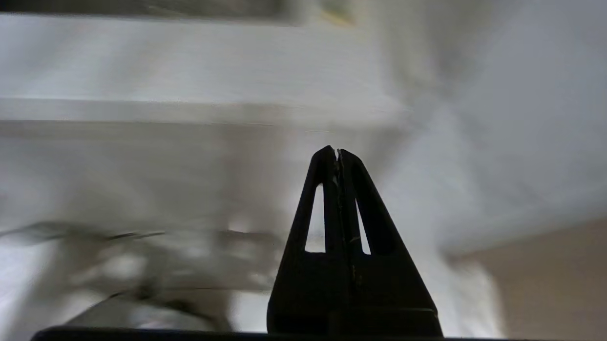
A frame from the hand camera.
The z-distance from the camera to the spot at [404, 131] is 33.4 centimeters.
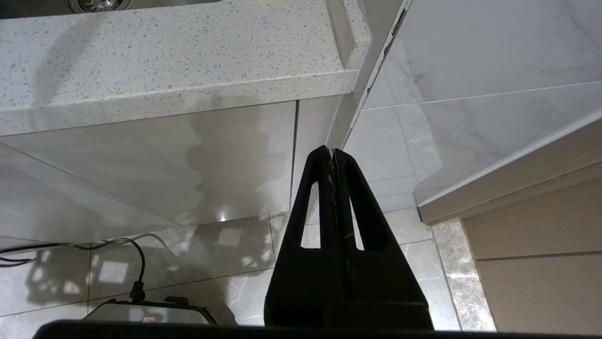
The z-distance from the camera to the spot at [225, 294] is 101.0 centimeters.
